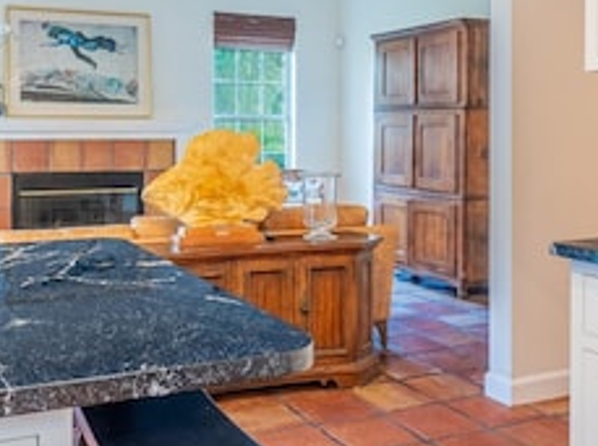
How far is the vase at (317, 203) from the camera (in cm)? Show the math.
Opposite edges: (319, 172), (319, 241)
Physical size ≈ 31.7 cm
Size in pixels = 241 − 172 = 69 px
Focal length ≈ 780 px
Depth = focal length × physical size ÷ size in pixels = 780 × 31.7 ÷ 69 = 358.3 cm
